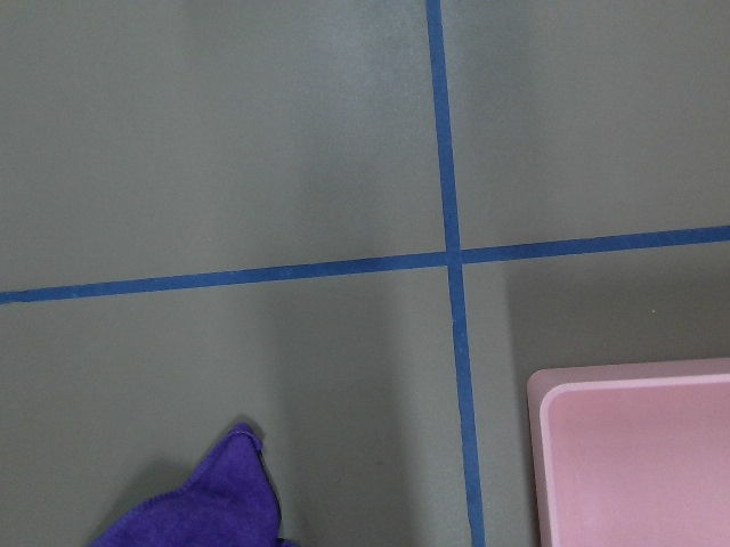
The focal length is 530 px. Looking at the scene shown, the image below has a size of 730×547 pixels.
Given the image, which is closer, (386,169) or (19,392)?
(386,169)

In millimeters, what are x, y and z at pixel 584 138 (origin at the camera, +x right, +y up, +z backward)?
(147, 90, -357)

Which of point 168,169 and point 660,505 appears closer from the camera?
point 660,505

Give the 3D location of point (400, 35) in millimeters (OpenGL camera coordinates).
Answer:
(25, 169, -376)

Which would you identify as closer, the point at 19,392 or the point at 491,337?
the point at 491,337

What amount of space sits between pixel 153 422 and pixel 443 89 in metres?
0.324

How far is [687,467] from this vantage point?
33.8 cm

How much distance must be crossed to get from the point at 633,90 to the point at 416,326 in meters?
0.216

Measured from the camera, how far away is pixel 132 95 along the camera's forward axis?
0.405 meters

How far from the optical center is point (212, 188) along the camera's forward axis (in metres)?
0.394

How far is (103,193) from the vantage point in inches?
15.99

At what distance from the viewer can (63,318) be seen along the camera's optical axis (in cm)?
40.9

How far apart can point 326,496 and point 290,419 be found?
0.060 metres

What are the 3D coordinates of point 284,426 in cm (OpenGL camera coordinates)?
(-5.9, -11.2, -38.2)

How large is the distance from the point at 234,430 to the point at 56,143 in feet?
0.866

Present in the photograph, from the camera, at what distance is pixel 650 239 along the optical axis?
34.9cm

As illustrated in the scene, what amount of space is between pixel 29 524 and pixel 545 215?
0.454 m

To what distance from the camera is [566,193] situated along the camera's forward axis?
1.173ft

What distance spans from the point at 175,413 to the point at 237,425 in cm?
5.2

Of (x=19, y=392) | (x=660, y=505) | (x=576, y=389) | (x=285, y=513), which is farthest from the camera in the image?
(x=19, y=392)

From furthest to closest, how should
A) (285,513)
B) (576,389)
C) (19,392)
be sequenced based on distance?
(19,392)
(285,513)
(576,389)

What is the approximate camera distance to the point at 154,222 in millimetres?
399

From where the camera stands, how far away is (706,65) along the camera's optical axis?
347 millimetres
